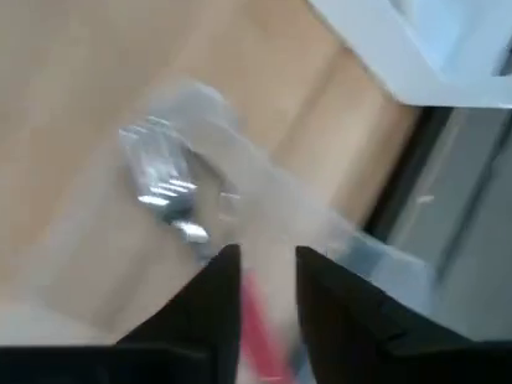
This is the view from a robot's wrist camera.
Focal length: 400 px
- Hand cam up/down from the gripper axis for the red handle at (262, 349): Down
- fingertips → the fork at (155, 149): 14.7 centimetres
- the red handle at (262, 349) depth along approach from the jaw tips: 12.0 centimetres
